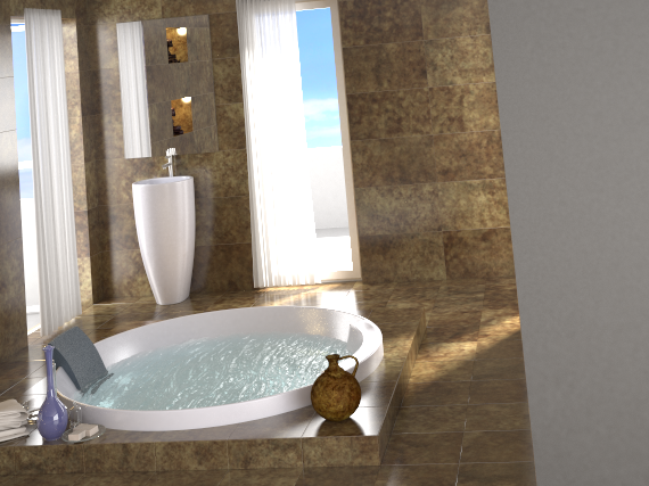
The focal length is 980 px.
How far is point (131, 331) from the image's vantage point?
20.9 ft

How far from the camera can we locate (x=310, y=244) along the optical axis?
7.79m

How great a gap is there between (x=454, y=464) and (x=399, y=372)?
0.87m

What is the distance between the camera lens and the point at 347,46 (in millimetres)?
7489

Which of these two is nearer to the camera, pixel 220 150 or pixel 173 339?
pixel 173 339

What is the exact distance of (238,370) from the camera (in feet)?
19.1

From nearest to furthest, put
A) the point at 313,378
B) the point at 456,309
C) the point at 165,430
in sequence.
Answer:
the point at 165,430
the point at 313,378
the point at 456,309

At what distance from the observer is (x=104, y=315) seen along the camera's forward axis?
25.3 feet

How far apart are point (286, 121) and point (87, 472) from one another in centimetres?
342

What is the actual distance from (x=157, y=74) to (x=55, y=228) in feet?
4.61

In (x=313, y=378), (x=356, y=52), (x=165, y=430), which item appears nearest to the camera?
(x=165, y=430)

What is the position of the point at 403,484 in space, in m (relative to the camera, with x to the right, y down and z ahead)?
(0.33, 0.93, 4.43)

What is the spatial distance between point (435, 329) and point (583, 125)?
3.07 metres

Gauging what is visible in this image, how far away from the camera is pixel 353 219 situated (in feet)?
25.8

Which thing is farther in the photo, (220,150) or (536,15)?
(220,150)

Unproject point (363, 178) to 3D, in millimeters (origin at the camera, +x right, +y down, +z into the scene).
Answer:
(297, -479, 7667)

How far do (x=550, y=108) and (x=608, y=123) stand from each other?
21 cm

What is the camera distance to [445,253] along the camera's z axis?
301 inches

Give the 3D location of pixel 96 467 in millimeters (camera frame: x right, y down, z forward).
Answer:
(-1008, 946, 4895)

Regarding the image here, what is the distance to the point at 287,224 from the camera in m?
7.81

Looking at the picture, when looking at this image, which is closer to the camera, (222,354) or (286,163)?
(222,354)

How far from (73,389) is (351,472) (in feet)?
6.09

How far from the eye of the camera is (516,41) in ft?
11.6
